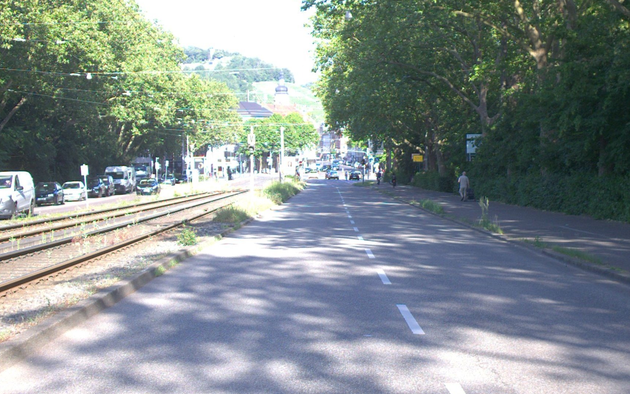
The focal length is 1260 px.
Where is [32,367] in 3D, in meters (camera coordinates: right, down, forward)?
(-2.28, 1.36, 10.19)

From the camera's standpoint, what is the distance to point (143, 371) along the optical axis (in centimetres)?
1020

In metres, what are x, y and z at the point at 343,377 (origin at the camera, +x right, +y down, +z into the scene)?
(0.22, 1.41, 9.94)

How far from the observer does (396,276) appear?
20.3m

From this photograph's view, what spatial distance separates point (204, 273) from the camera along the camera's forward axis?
2035 centimetres

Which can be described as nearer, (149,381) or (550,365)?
(149,381)

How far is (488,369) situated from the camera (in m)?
10.5

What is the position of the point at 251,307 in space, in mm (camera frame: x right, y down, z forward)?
(-764, 1320, 15175)

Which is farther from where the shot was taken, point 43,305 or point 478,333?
point 43,305

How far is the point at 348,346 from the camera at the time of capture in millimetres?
11830

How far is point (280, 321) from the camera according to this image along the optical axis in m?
13.7

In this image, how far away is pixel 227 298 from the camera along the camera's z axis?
16.4 meters

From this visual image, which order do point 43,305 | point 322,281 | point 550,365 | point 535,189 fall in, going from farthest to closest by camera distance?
point 535,189 > point 322,281 > point 43,305 > point 550,365

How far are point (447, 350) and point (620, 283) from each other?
8.77m

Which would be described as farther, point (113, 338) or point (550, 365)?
point (113, 338)

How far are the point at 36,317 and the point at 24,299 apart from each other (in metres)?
2.89

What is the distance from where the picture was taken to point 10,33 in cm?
6055

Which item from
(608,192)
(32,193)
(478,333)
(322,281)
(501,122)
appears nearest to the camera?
(478,333)

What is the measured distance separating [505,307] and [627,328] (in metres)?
2.33

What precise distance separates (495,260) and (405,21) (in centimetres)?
4662

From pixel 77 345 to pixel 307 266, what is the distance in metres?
11.0

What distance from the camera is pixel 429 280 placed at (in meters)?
19.8

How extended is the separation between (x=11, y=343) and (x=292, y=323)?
382 centimetres
